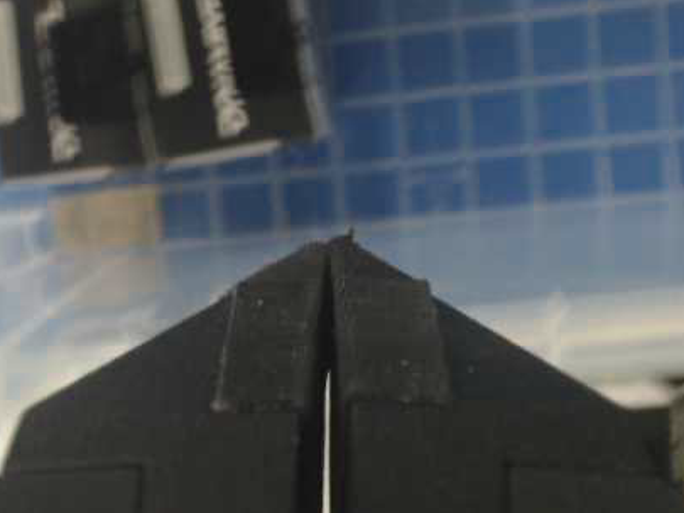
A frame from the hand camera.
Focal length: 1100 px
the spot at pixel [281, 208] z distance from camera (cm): 38.3
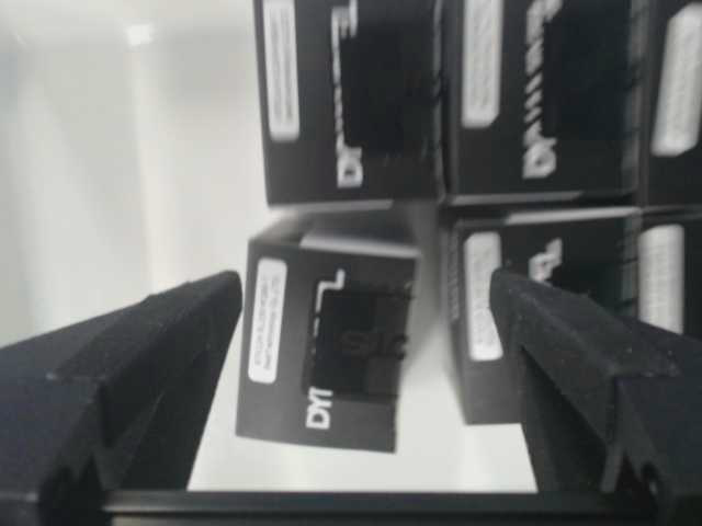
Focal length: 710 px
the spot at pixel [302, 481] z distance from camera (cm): 26.8
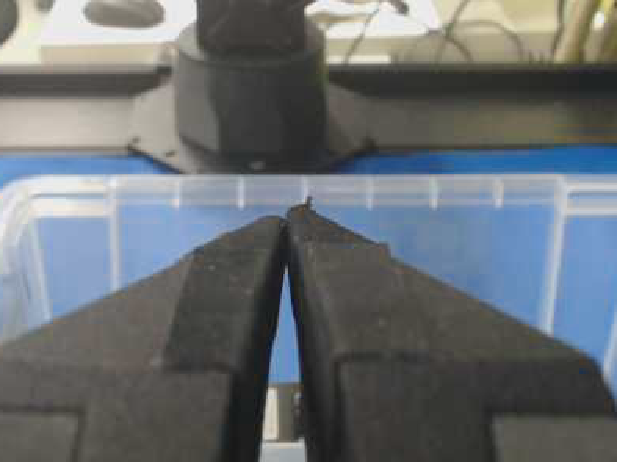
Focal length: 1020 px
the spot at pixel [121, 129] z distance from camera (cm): 80.3
